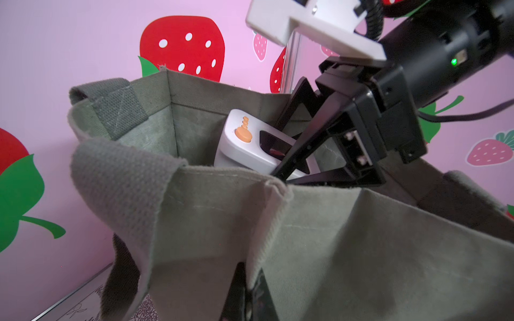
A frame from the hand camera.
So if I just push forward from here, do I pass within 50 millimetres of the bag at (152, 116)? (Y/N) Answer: N
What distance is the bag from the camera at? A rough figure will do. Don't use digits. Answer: one hundred eighty-four millimetres
